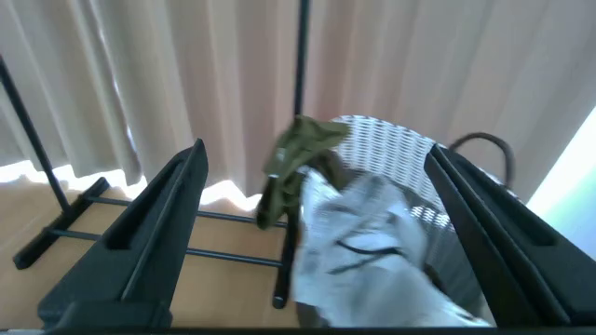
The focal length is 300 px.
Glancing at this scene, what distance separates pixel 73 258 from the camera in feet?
2.685

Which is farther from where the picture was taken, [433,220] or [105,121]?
[105,121]

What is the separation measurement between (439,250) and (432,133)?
0.460m

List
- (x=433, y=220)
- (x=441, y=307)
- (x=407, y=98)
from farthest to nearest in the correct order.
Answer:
(x=407, y=98) > (x=433, y=220) > (x=441, y=307)

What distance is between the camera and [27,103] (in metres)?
0.929

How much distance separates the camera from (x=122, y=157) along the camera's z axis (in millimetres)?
1032

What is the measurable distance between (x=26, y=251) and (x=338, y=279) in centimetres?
87.3

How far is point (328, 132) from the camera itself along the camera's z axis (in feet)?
1.705

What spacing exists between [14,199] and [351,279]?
3.673 ft

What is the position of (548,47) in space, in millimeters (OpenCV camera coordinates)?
(649, -311, 764)

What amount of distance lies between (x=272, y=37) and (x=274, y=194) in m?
0.476

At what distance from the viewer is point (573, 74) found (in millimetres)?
784

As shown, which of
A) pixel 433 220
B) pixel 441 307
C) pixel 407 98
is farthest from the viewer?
pixel 407 98

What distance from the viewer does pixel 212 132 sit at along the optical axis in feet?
3.194

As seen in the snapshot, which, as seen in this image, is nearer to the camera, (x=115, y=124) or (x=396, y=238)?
(x=396, y=238)

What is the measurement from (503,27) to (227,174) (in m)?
0.944

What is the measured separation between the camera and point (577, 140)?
86.3 centimetres

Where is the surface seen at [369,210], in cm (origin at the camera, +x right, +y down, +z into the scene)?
(9.1, 5.2, 37.4)

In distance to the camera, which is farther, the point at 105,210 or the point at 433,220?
the point at 105,210

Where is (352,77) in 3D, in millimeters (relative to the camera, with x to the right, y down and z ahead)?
(166, -268, 886)

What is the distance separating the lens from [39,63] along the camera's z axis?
2.708 feet

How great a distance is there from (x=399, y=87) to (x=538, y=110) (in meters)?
0.392

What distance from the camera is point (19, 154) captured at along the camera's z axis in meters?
1.011
